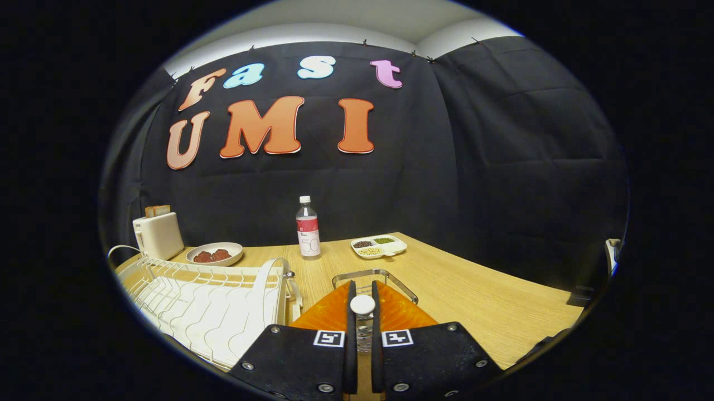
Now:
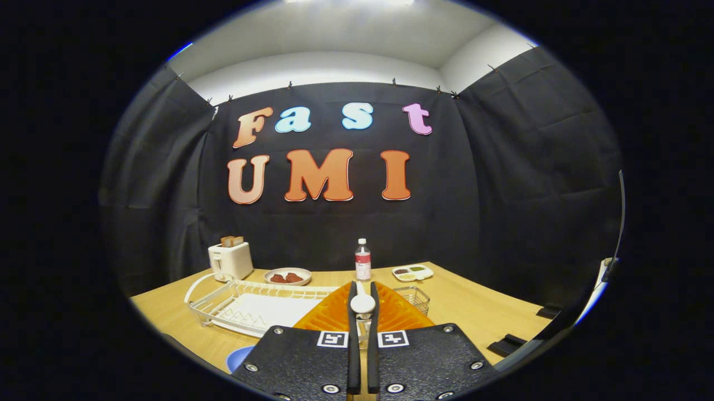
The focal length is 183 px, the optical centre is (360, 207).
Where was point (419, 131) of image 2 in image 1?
[387, 84]
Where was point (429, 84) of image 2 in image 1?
[404, 49]
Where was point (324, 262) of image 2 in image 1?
[265, 234]
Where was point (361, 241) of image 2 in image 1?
[304, 200]
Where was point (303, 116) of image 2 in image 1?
[256, 70]
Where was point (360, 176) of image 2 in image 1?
[311, 125]
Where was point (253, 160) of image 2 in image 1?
[193, 119]
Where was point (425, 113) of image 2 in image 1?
[395, 69]
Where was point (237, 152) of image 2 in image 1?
[181, 115]
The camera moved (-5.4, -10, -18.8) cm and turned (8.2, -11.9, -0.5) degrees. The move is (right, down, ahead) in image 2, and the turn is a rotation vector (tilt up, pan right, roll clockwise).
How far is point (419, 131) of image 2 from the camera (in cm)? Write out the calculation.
Match in image 1: (387, 84)
Lens distortion: too large to triangulate
Estimated depth ≈ 97.4 cm
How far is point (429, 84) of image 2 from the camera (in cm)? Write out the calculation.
Match in image 1: (404, 49)
Lens distortion: too large to triangulate
Estimated depth ≈ 106.9 cm
